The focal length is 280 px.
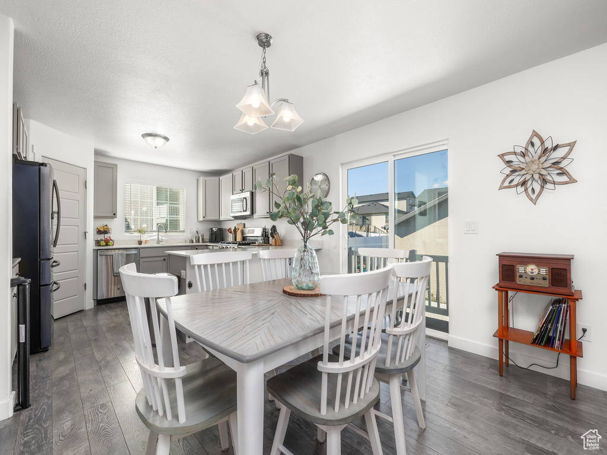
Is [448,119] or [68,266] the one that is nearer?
[448,119]

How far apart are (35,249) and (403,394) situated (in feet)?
10.6

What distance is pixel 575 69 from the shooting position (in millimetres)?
2076

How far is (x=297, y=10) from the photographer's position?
1656 mm

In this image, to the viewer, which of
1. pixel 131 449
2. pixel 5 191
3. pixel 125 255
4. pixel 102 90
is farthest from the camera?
pixel 125 255

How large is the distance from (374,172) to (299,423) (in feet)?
9.15

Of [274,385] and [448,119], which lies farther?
[448,119]

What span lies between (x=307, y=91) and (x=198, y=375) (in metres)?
2.44

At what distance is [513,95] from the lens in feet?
7.74

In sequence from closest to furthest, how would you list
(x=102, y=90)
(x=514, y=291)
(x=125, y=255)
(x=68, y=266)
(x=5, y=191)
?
1. (x=5, y=191)
2. (x=514, y=291)
3. (x=102, y=90)
4. (x=68, y=266)
5. (x=125, y=255)

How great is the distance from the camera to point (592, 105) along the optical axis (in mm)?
2012

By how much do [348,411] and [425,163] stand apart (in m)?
2.71

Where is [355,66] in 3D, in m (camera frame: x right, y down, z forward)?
(0.41, -1.28, 2.21)

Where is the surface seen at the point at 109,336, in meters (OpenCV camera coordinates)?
(-2.07, 1.17, 2.96)

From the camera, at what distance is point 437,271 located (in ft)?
9.86

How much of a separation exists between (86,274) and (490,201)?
17.0 feet

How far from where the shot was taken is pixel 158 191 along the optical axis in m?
5.36

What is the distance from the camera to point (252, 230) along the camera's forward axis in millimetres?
5059

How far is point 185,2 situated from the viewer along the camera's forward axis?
161 centimetres

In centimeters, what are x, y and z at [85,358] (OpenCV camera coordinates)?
(-193, 116, 244)

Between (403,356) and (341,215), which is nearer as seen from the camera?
(403,356)

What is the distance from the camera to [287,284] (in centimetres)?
200

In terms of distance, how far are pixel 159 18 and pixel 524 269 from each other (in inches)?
120
